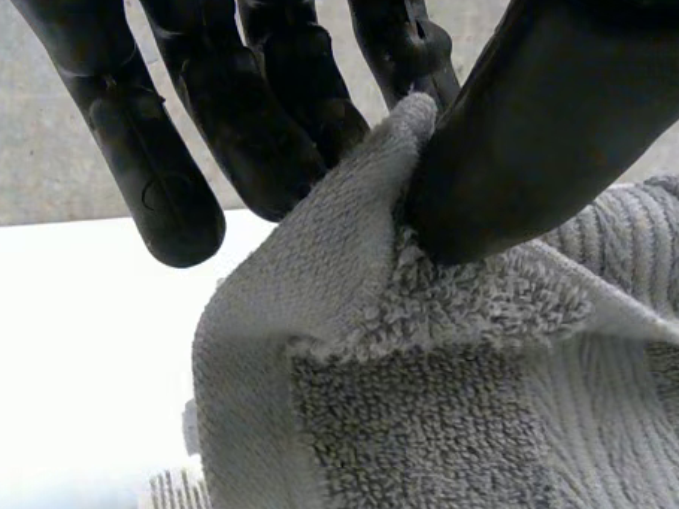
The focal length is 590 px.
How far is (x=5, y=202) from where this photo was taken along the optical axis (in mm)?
551

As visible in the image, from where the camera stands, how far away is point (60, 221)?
57.3cm

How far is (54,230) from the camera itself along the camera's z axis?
1.801 ft

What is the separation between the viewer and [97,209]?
58.4 centimetres

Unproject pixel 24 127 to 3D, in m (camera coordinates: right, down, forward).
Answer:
(-0.287, -0.116, 0.540)

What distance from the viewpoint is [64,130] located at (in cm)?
55.3

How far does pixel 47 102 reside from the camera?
0.541 m

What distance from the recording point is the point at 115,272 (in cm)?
45.5

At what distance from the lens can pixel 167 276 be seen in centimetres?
44.8

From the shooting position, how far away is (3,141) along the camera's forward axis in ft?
1.761
